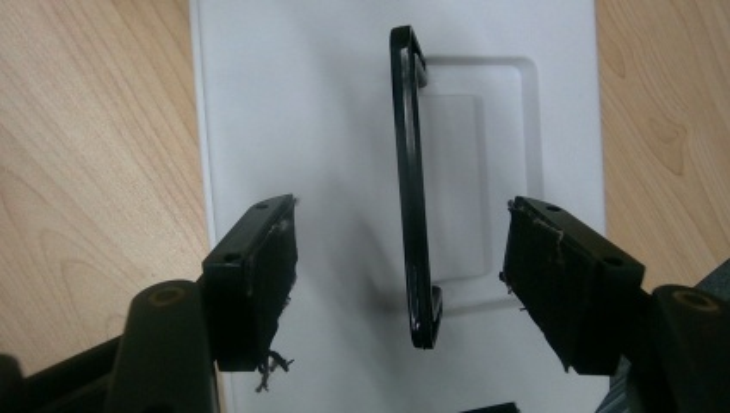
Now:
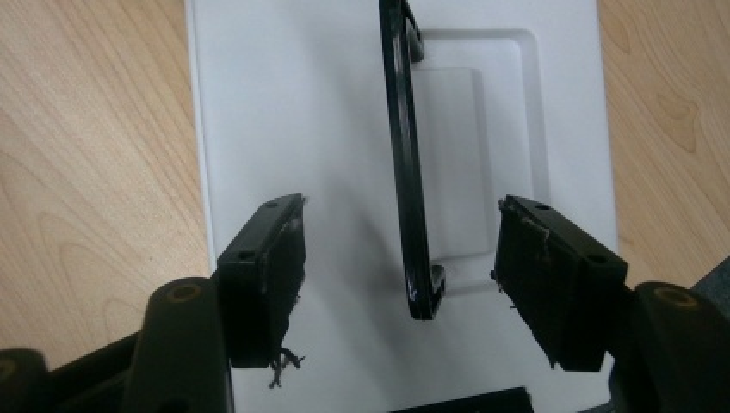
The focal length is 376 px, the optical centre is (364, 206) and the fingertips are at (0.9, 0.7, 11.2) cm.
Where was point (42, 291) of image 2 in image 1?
[44, 307]
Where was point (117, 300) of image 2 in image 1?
[120, 316]
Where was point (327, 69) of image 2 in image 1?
[334, 90]
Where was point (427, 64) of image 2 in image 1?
[430, 90]
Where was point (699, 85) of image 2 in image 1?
[689, 109]
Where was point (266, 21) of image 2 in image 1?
[274, 43]
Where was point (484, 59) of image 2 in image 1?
[485, 84]
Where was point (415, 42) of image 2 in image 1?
[421, 71]
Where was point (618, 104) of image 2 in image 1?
[612, 126]
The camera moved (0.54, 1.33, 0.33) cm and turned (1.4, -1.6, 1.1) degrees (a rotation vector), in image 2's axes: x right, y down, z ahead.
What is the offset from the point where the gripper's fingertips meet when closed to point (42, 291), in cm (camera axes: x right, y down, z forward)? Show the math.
Match in image 1: (44, 307)
Lens distortion: small
Without the rotation = (44, 307) rotated by (-1.4, 1.6, -1.1) degrees = (62, 320)
Disparity in y = 320 - 291 = 29 px
Pixels from centre = 320 - 206 = 114 px
Depth = (focal length * move down - pixels from centre * move ahead) / disparity = (376 * 1.33 - 114 * 0.33) / 29 = (500.08 - 37.62) / 29 = 462.46 / 29 = 15.9 cm
Right of the camera: about -13.8 cm
Down from the camera: about 3.7 cm
Offset = (right, down, depth) - fingertips = (-13.8, 3.7, 15.9) - (0.9, 0.7, 11.2) = (-14.7, 3.0, 4.7) cm
Would closing now pinch that exact spot? no
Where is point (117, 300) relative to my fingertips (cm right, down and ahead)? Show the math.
Match in image 1: (120, 316)
Lens distortion: small
Without the rotation = (120, 316) rotated by (-1.4, 1.6, -1.1) degrees = (135, 329)
Disparity in y = 329 - 300 = 29 px
Pixels from centre = 329 - 206 = 123 px
Depth = (focal length * move down - pixels from centre * move ahead) / disparity = (376 * 1.33 - 123 * 0.33) / 29 = (500.08 - 40.59) / 29 = 459.49 / 29 = 15.8 cm
Right of the camera = (x - centre x) * depth / focal length = (117 - 364) * 15.8 / 376 = -10.4 cm
Down from the camera = (y - centre y) * depth / focal length = (300 - 206) * 15.8 / 376 = 4.0 cm
Offset = (right, down, depth) - fingertips = (-10.4, 4.0, 15.8) - (0.9, 0.7, 11.2) = (-11.3, 3.3, 4.6) cm
Would closing now pinch that exact spot? no
